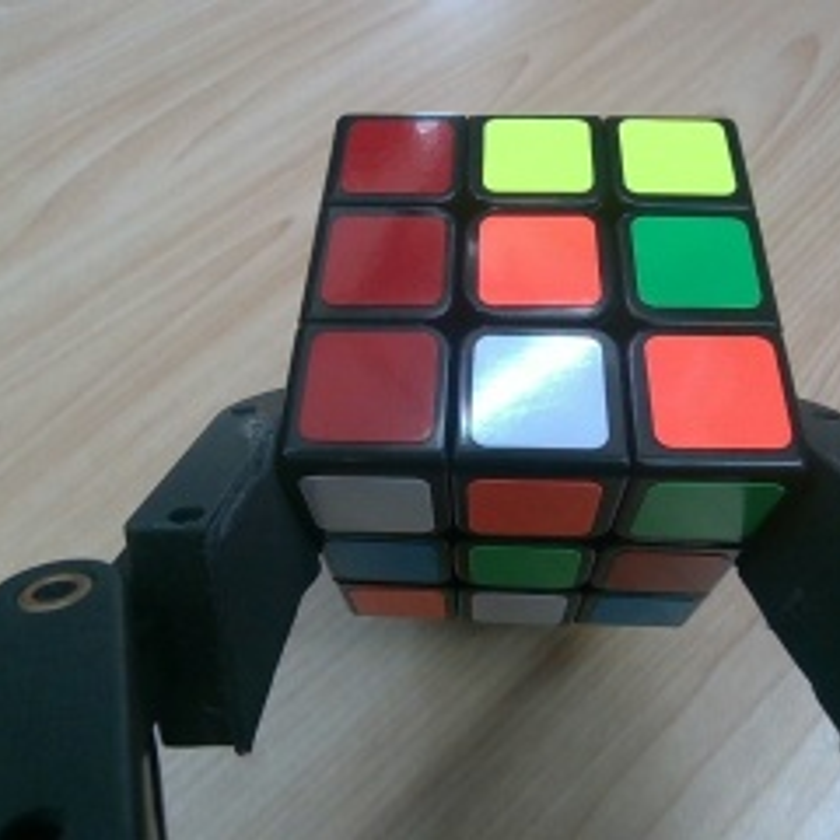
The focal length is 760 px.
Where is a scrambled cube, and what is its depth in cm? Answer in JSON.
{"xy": [540, 446], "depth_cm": 8.0}
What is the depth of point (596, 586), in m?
0.102
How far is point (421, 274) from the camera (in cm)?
9.0
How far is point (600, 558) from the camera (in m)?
0.095
